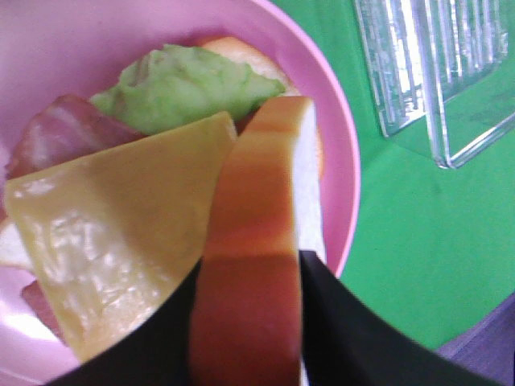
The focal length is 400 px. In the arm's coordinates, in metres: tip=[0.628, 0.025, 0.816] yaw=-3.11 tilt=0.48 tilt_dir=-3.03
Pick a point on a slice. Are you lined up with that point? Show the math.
Slice: at (245, 314)
Going straight down, the gripper lands at: (206, 226)
Error right in the picture ~ -0.023 m, ignoring height (the point only appears right of the landing spot because of the viewpoint)
Error up in the picture ~ 0.023 m, ignoring height (the point only appears below the landing spot because of the viewpoint)
Picture right, in the arm's axes = (cos(yaw), sin(yaw)) = (cos(-3.11), sin(-3.11)) = (-1.000, -0.032)
Picture up, in the arm's axes = (-sin(yaw), cos(yaw)) = (0.032, -1.000)
Move = error right * picture right + error up * picture up = -0.023 * (-1.000, -0.032) + 0.023 * (0.032, -1.000) = (0.024, -0.022) m
Goal = tip + move = (0.628, 0.025) + (0.024, -0.022) = (0.652, 0.003) m
Distance to move = sqrt(0.024**2 + (-0.022)**2) = 0.033 m
Lined up (within 0.02 m)? 0.033 >= 0.02, so no
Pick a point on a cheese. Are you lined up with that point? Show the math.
Cheese: at (111, 220)
Going straight down, the gripper lands at: (206, 226)
Error right in the picture ~ -0.034 m
Error up in the picture ~ 0.007 m
Picture right, in the arm's axes = (cos(yaw), sin(yaw)) = (cos(-3.11), sin(-3.11)) = (-1.000, -0.032)
Picture up, in the arm's axes = (-sin(yaw), cos(yaw)) = (0.032, -1.000)
Move = error right * picture right + error up * picture up = -0.034 * (-1.000, -0.032) + 0.007 * (0.032, -1.000) = (0.034, -0.006) m
Goal = tip + move = (0.628, 0.025) + (0.034, -0.006) = (0.662, 0.019) m
Distance to move = sqrt(0.034**2 + (-0.006)**2) = 0.035 m
Lined up (within 0.02 m)? 0.035 >= 0.02, so no
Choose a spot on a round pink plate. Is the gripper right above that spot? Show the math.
Round pink plate: at (63, 46)
Going straight down, the gripper lands at: (206, 226)
Error right in the picture ~ -0.040 m
Error up in the picture ~ 0.065 m
Picture right, in the arm's axes = (cos(yaw), sin(yaw)) = (cos(-3.11), sin(-3.11)) = (-1.000, -0.032)
Picture up, in the arm's axes = (-sin(yaw), cos(yaw)) = (0.032, -1.000)
Move = error right * picture right + error up * picture up = -0.040 * (-1.000, -0.032) + 0.065 * (0.032, -1.000) = (0.042, -0.064) m
Goal = tip + move = (0.628, 0.025) + (0.042, -0.064) = (0.670, -0.039) m
Distance to move = sqrt(0.042**2 + (-0.064)**2) = 0.077 m
Lined up (within 0.02 m)? 0.077 >= 0.02, so no
